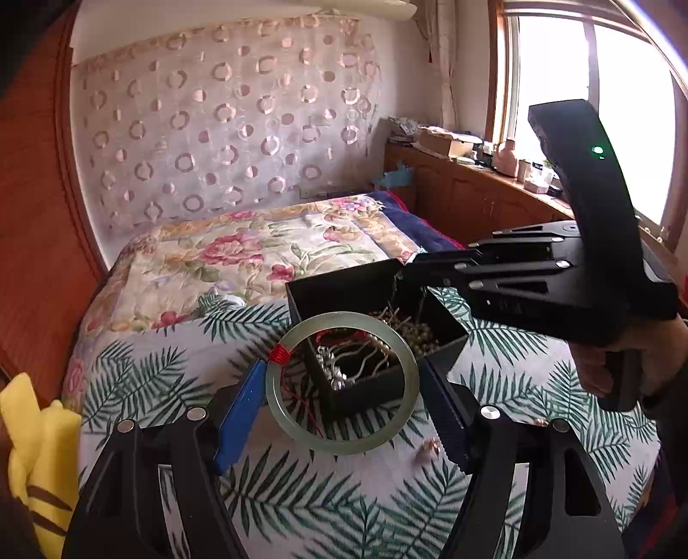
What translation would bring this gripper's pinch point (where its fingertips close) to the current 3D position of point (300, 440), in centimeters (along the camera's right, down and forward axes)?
(-1.9, 3.0, -2.7)

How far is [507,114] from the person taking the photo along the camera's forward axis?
132.5cm

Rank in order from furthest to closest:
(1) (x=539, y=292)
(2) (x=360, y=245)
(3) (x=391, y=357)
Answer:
1. (2) (x=360, y=245)
2. (3) (x=391, y=357)
3. (1) (x=539, y=292)

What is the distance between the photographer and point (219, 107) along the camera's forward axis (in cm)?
132.1

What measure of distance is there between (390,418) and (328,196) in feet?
6.731

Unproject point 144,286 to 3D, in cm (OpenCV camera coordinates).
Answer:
(-68.9, -2.3, 72.6)

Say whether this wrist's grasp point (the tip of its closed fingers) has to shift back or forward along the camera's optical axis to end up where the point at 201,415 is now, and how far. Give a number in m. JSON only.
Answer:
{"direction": "back", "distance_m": 0.062}

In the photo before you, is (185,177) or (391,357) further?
(185,177)

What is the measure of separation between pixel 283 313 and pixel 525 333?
0.996ft

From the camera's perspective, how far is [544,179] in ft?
3.629

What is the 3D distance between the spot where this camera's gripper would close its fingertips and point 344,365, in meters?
0.102

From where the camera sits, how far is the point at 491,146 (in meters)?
1.406

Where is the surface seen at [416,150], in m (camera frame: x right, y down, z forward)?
(0.533, -1.044, 1.686)

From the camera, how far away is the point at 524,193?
103.7 centimetres

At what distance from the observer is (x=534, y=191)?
3.443ft

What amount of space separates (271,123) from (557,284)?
197.7 cm

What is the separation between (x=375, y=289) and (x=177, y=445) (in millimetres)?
253

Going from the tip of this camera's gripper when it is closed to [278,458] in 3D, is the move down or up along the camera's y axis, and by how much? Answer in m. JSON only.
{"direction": "down", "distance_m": 0.095}

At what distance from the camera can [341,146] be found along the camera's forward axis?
1.829m

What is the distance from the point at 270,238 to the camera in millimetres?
1052

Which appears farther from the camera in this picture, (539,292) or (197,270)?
(197,270)

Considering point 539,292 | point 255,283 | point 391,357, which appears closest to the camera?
point 539,292

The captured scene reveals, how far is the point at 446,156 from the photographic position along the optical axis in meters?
1.467

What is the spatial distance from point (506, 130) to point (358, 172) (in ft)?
4.142

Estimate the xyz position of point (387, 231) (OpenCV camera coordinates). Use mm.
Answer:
(188, -260, 1102)

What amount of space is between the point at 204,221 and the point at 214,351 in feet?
3.772

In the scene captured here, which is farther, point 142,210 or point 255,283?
point 142,210
